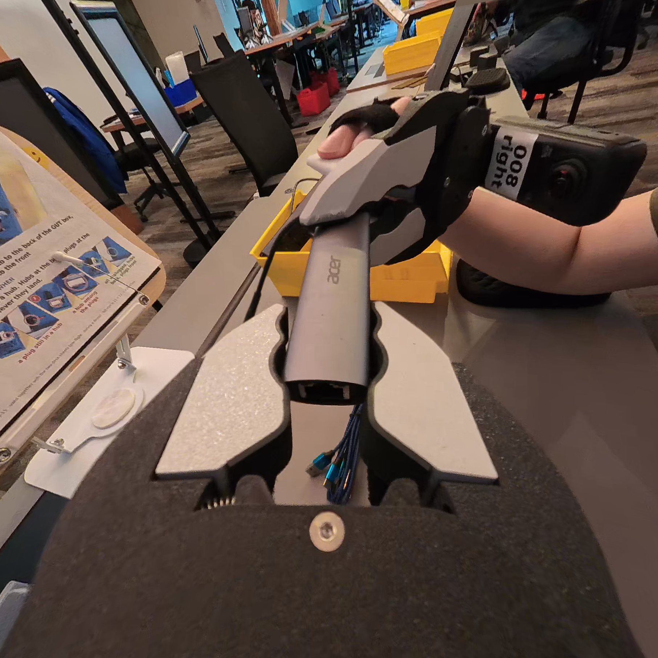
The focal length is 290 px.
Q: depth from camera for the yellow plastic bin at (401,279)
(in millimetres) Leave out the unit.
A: 412
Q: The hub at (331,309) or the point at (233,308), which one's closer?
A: hub at (331,309)
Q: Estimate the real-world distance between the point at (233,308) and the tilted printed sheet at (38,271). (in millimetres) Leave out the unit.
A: 271
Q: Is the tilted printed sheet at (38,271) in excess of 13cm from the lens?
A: yes
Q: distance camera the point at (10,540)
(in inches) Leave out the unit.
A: 13.8
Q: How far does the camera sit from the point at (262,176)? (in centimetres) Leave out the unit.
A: 129.0
